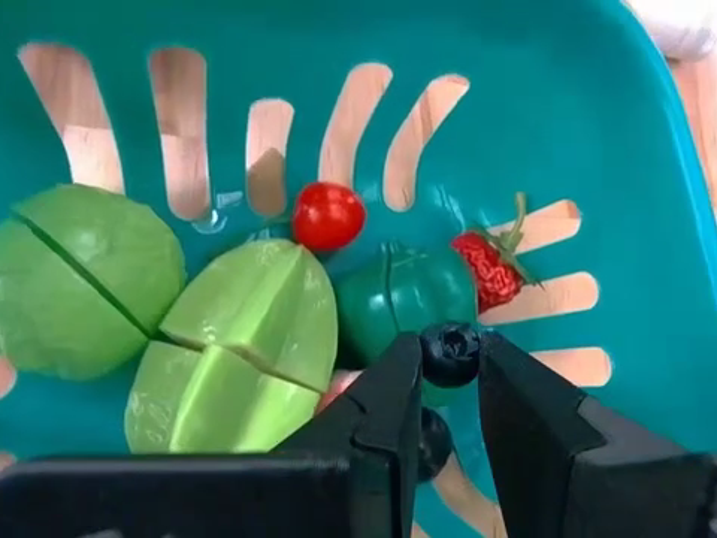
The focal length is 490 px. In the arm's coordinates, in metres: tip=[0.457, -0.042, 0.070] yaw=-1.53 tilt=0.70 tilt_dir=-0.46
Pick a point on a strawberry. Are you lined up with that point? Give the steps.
Strawberry: pixel (487, 269)
Going straight down, the gripper lands at: (457, 357)
Offset right in the image ≈ 0.035 m
Offset up in the image ≈ 0.036 m
Image right, in the arm's axes = (cos(yaw), sin(yaw)) = (cos(-1.53), sin(-1.53)) = (0.041, -0.999)
Image up, in the arm's axes = (-sin(yaw), cos(yaw)) = (0.999, 0.041)
Move = offset right × image right + offset up × image up = 0.035 × (0.041, -0.999) + 0.036 × (0.999, 0.041) = (0.037, -0.033) m
Target = tip + move = (0.457, -0.042) + (0.037, -0.033) = (0.494, -0.075) m
Distance to move = √(0.037² + (-0.033)²) = 0.050 m
Lined up (within 0.02 m)? 0.050 ≥ 0.02, so no
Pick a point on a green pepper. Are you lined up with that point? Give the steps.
Green pepper: pixel (398, 299)
Going straight down, the gripper lands at: (457, 357)
Offset right in the image ≈ 0.000 m
Offset up in the image ≈ 0.021 m
Image right, in the arm's axes = (cos(yaw), sin(yaw)) = (cos(-1.53), sin(-1.53)) = (0.041, -0.999)
Image up, in the arm's axes = (-sin(yaw), cos(yaw)) = (0.999, 0.041)
Move = offset right × image right + offset up × image up = 0.000 × (0.041, -0.999) + 0.021 × (0.999, 0.041) = (0.021, 0.001) m
Target = tip + move = (0.457, -0.042) + (0.021, 0.001) = (0.478, -0.041) m
Distance to move = √(0.021² + 0.001²) = 0.021 m
Lined up (within 0.02 m)? 0.021 ≥ 0.02, so no
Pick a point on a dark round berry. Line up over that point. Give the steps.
Dark round berry: pixel (451, 348)
Going straight down, the gripper lands at: (457, 357)
Offset right in the image ≈ -0.004 m
Offset up in the image ≈ 0.002 m
Image right, in the arm's axes = (cos(yaw), sin(yaw)) = (cos(-1.53), sin(-1.53)) = (0.041, -0.999)
Image up, in the arm's axes = (-sin(yaw), cos(yaw)) = (0.999, 0.041)
Move = offset right × image right + offset up × image up = -0.004 × (0.041, -0.999) + 0.002 × (0.999, 0.041) = (0.002, 0.004) m
Target = tip + move = (0.457, -0.042) + (0.002, 0.004) = (0.459, -0.038) m
Distance to move = √(0.002² + 0.004²) = 0.004 m
Lined up already (within 0.02 m)? 0.004 < 0.02, so yes
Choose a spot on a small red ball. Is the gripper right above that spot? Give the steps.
Small red ball: pixel (329, 214)
Going straight down, the gripper lands at: (457, 357)
Offset right in the image ≈ -0.019 m
Offset up in the image ≈ 0.053 m
Image right, in the arm's axes = (cos(yaw), sin(yaw)) = (cos(-1.53), sin(-1.53)) = (0.041, -0.999)
Image up, in the arm's axes = (-sin(yaw), cos(yaw)) = (0.999, 0.041)
Move = offset right × image right + offset up × image up = -0.019 × (0.041, -0.999) + 0.053 × (0.999, 0.041) = (0.052, 0.021) m
Target = tip + move = (0.457, -0.042) + (0.052, 0.021) = (0.509, -0.021) m
Distance to move = √(0.052² + 0.021²) = 0.056 m
Lined up (within 0.02 m)? 0.056 ≥ 0.02, so no
